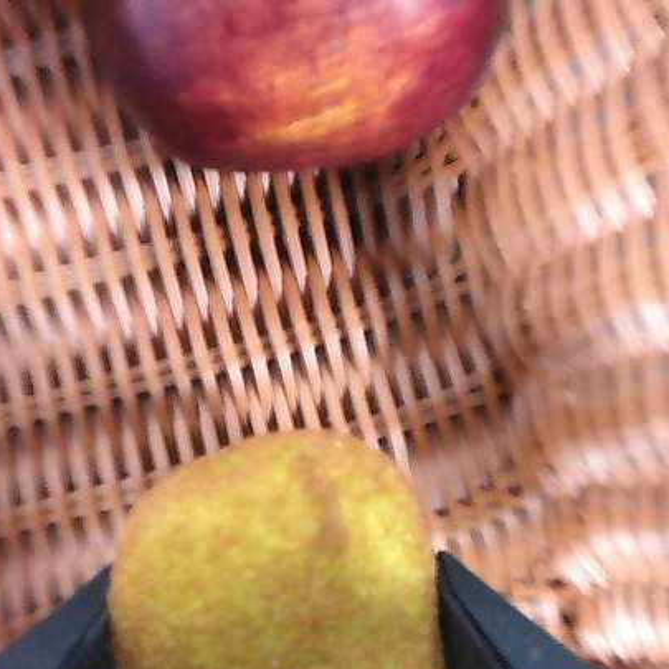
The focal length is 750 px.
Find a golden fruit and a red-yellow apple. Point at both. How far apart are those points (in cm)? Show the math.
Golden fruit: at (281, 620), depth: about 9.5 cm
Red-yellow apple: at (289, 66), depth: about 10.5 cm
Gap across the image: about 7.4 cm
Depth gap = 10.5 - 9.5 = 1.0 cm
Distance = sqrt(gap across the image^2 + depth gap^2) = sqrt(7.4^2 + 1.0^2) = 7.5 cm
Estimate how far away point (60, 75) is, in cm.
15.3
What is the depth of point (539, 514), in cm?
15.6
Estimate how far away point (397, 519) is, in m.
0.102
